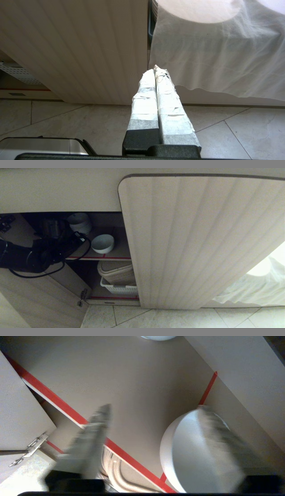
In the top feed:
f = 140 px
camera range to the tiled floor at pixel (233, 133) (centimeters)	67.4
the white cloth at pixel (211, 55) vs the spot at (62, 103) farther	spot at (62, 103)
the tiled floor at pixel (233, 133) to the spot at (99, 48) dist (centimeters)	70.7
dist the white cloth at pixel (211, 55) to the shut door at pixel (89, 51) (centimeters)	33.6
